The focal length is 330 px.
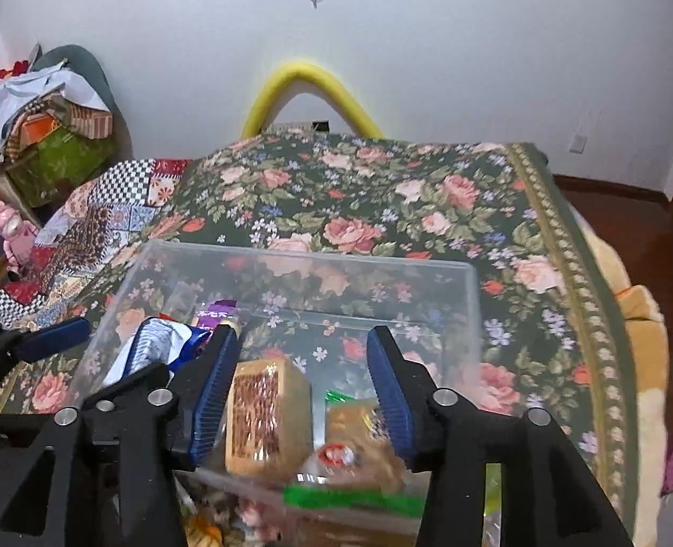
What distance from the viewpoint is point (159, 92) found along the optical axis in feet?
3.735

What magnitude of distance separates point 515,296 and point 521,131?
127.0 cm

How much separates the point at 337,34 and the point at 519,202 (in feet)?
3.275

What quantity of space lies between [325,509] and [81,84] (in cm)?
158.1

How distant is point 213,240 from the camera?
1.146ft

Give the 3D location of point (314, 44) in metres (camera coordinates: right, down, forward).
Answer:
(-0.057, -0.839, 1.001)

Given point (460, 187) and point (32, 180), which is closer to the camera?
point (460, 187)

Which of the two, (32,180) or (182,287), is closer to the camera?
(182,287)

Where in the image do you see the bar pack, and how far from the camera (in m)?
(264, 414), 0.173 m

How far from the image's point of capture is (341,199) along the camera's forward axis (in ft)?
1.443

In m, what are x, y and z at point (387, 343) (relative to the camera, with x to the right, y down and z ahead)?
(0.017, 0.024, 0.109)

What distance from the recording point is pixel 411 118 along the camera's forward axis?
120.8 cm

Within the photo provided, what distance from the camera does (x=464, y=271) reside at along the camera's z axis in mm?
204

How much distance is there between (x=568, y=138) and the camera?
114.7cm

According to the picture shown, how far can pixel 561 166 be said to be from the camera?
1265 mm

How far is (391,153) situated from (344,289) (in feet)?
1.386

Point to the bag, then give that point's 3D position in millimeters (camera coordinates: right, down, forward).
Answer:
(160, 349), at (-114, 52, 191)

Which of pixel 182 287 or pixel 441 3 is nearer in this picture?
pixel 182 287

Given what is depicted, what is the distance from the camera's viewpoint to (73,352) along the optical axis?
0.853 ft

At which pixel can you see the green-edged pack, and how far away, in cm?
(363, 456), 14.9 cm
